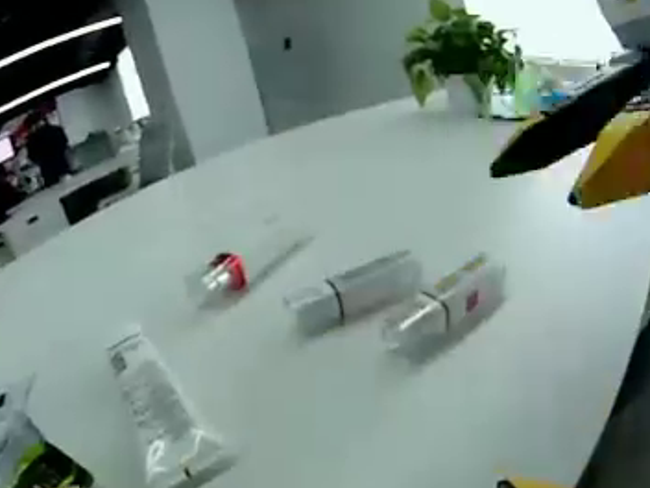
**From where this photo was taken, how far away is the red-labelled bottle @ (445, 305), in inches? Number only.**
10.4

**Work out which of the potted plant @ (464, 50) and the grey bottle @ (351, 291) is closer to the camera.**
grey bottle

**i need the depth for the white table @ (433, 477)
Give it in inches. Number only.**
6.8

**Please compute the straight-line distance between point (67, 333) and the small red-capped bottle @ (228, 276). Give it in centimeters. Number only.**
22.4

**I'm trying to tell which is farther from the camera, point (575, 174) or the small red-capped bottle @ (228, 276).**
point (575, 174)

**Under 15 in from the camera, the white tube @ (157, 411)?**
Yes.

